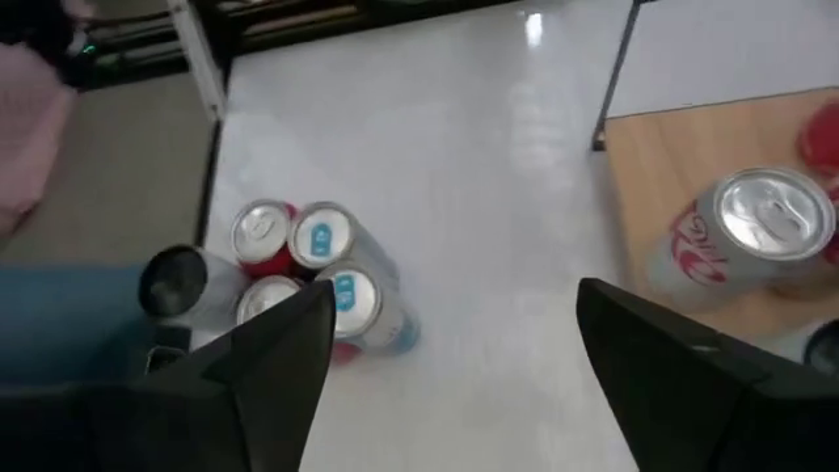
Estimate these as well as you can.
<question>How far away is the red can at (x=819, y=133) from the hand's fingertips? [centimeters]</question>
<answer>Looks like 38.5 cm.</answer>
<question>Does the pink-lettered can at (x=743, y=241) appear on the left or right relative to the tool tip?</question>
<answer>My answer: right.</answer>
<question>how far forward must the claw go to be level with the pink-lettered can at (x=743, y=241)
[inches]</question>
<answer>4.2 in ahead.</answer>
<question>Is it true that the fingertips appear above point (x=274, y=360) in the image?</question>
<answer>Yes.</answer>
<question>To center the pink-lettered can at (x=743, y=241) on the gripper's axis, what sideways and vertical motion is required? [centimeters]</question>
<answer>You'd move 16.0 cm to the right and 2.4 cm down.</answer>
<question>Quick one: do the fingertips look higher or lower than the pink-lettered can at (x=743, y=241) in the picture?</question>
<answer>The fingertips are lower in the picture.</answer>
